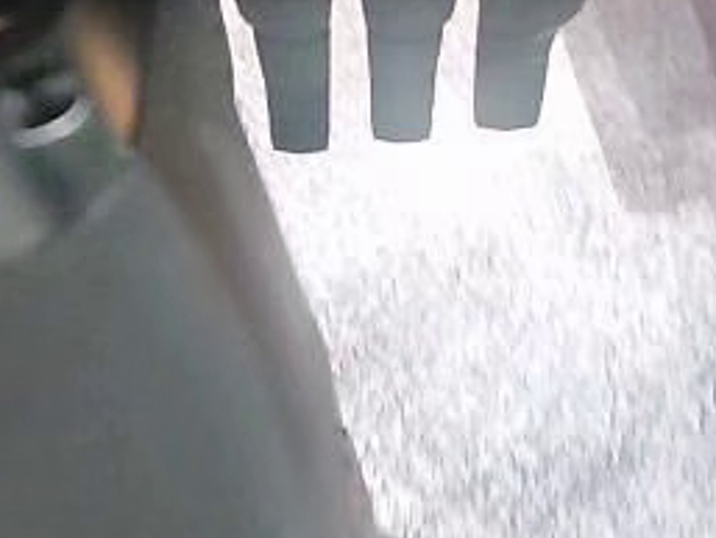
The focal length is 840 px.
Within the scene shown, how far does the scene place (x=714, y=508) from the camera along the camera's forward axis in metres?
0.679

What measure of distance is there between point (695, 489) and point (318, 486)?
667 mm

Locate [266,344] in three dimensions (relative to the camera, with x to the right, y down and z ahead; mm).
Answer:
(-8, 6, 70)

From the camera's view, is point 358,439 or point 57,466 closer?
point 57,466

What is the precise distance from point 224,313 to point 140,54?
21 mm

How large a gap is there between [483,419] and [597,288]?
0.135m

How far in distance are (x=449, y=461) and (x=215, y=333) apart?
22.16 inches

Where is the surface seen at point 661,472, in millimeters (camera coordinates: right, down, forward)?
(232, 153, 664)

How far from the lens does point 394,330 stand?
595mm

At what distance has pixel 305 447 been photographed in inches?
2.98

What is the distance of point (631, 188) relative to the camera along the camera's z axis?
0.662 m

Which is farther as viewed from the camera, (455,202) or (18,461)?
(455,202)

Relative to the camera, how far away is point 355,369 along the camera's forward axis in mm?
585

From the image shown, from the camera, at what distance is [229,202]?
2.56 inches

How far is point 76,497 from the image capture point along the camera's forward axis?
0.219ft

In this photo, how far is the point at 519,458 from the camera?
2.052 feet

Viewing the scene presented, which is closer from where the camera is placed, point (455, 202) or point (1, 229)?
point (1, 229)

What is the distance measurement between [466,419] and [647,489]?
16.1 cm

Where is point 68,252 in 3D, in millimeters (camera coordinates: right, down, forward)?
(-19, -1, 54)

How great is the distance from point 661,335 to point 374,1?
23.97 inches

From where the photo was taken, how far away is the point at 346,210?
58.4 cm
